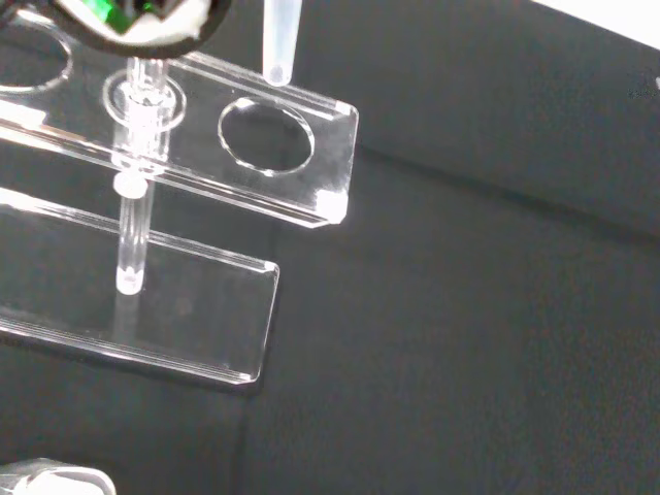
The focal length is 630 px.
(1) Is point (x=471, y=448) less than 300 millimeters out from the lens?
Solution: No
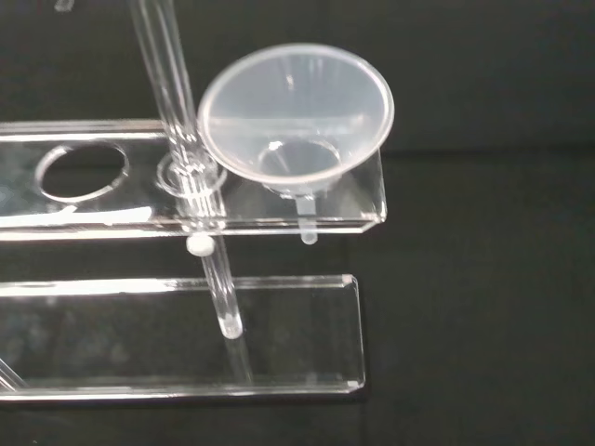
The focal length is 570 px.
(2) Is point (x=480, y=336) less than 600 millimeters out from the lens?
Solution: Yes
